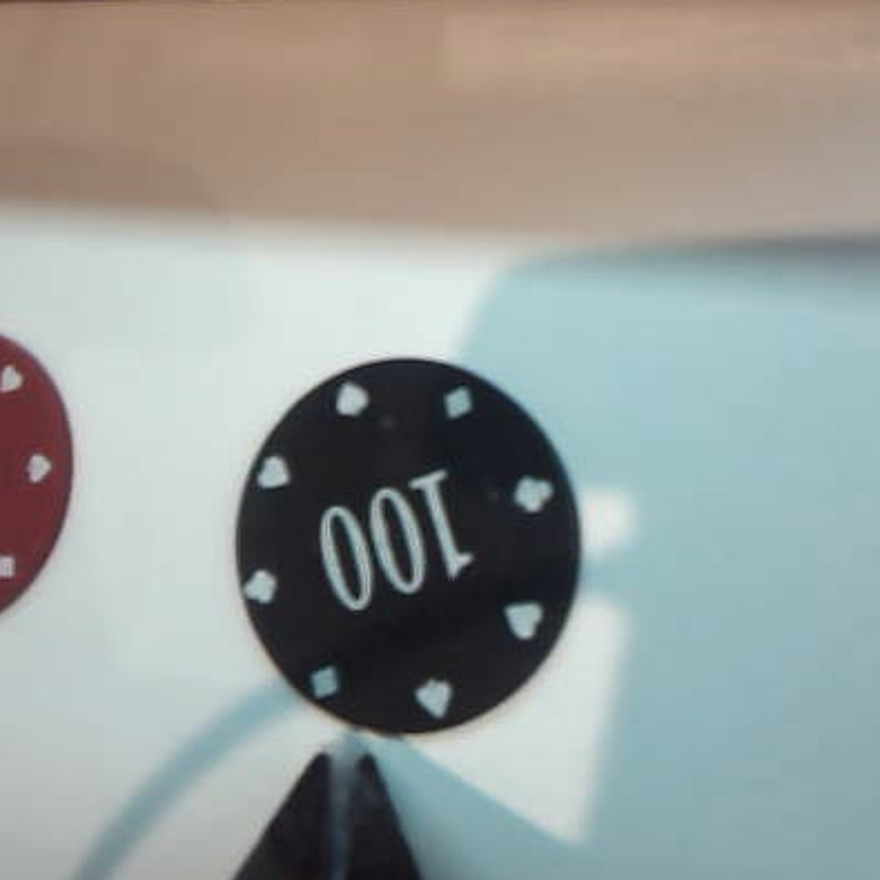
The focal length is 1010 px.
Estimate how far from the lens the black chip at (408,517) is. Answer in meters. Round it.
0.11 m

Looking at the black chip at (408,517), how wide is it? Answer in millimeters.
39 mm

